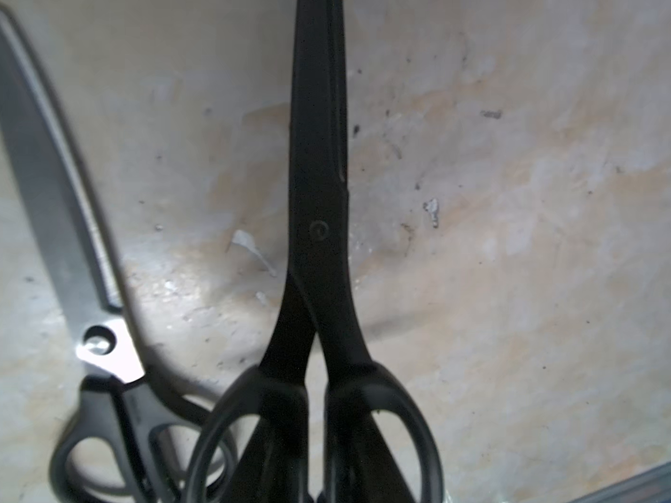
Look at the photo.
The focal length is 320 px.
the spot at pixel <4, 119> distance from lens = 7 cm
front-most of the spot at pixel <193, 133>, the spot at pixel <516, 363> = the spot at pixel <193, 133>
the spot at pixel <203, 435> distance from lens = 8 cm
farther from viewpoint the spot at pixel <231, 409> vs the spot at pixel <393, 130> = the spot at pixel <393, 130>
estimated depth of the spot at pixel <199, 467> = 8 cm
